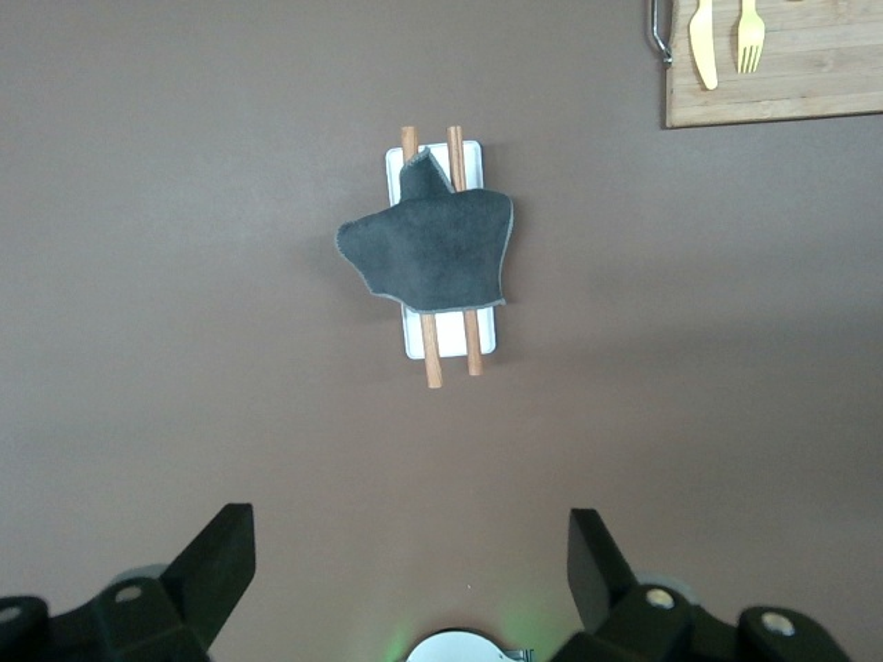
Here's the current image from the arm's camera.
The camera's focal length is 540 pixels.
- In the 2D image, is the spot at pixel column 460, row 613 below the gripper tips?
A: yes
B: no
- A
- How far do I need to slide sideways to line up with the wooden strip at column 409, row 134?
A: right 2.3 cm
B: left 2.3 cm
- B
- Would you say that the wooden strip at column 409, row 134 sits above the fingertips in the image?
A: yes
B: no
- A
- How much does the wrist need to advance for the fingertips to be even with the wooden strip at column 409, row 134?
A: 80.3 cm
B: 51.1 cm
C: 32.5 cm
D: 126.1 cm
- C
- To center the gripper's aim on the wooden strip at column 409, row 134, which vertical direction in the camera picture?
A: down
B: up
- B
